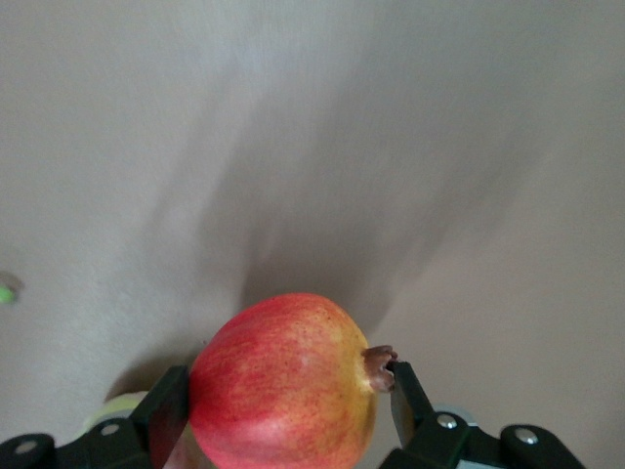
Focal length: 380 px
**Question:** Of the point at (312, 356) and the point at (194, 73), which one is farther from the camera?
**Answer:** The point at (194, 73)

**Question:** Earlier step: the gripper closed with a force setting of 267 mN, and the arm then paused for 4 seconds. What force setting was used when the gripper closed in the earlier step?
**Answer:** 267 mN

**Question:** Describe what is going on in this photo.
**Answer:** A red and yellow pomegranate sits between two black gripper fingers at the bottom of the view. Behind it is a plain, pale grey surface with soft shadows across it. A small bright green thing shows at the left edge, and a pale yellow-green object is partly hidden behind the left finger.

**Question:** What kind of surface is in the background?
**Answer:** A plain, pale grey surface

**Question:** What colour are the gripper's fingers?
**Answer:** The gripper's fingers are black.

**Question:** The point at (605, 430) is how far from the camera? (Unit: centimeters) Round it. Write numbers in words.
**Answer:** Twenty-six centimetres

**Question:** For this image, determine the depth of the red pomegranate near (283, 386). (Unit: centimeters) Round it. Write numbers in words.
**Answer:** Thirteen centimetres

